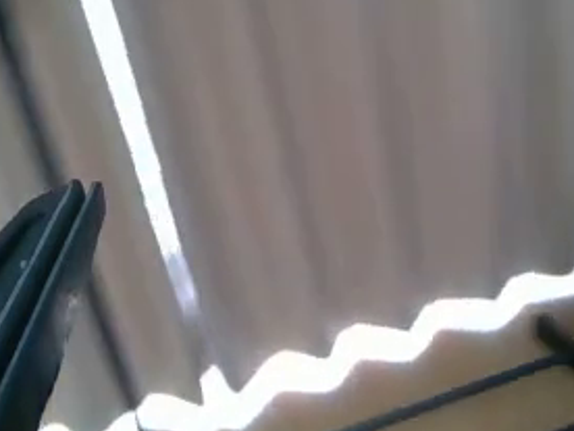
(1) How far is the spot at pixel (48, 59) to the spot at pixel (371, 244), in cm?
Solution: That's roughly 61.6 cm.
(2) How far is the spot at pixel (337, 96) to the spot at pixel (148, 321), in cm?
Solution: That's roughly 50.1 cm.
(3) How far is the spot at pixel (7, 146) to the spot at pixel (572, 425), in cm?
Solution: That's roughly 96.4 cm.
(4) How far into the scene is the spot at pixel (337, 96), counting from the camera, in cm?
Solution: Its depth is about 109.4 cm.
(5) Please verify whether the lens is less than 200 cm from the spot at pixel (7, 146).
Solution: yes
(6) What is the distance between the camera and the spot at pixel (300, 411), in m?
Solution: The spot at pixel (300, 411) sits about 1.183 m away.
